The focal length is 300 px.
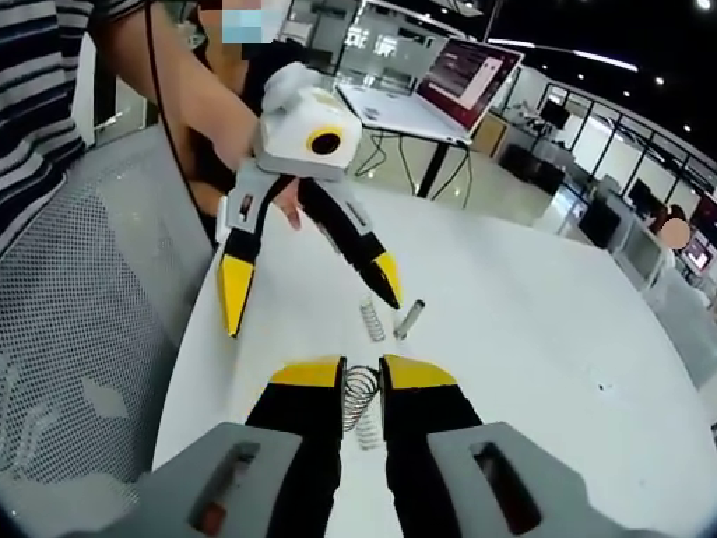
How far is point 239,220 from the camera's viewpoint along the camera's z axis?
0.611 feet

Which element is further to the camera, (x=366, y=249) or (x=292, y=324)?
(x=292, y=324)

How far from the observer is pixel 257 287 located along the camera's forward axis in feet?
1.088

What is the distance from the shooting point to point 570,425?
0.941ft

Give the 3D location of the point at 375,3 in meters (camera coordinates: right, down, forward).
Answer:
(0.320, -4.449, 3.505)

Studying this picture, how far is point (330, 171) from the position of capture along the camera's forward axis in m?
0.227

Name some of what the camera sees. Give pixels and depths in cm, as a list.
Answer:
- lit sign [383, 41]: 392.8 cm

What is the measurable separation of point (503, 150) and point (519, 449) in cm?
501.8

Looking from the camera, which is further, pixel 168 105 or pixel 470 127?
pixel 470 127

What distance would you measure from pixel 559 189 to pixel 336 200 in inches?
210.65

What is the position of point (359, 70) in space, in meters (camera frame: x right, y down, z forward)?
(0.041, -3.365, 4.241)

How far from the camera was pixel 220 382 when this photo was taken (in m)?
0.233

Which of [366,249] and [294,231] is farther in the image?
[294,231]

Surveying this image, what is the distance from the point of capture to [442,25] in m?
3.671

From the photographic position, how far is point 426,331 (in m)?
0.360

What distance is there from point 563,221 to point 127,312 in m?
4.428

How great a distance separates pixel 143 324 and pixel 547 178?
16.991ft

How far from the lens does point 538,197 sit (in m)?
3.781
